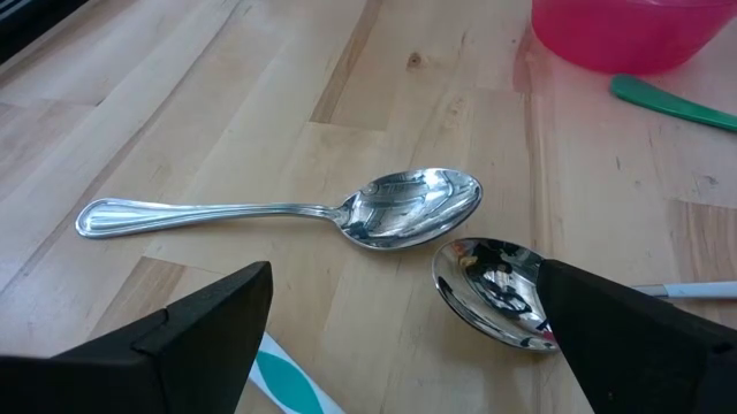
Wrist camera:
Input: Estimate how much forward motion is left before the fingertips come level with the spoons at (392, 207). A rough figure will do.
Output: Around 5cm
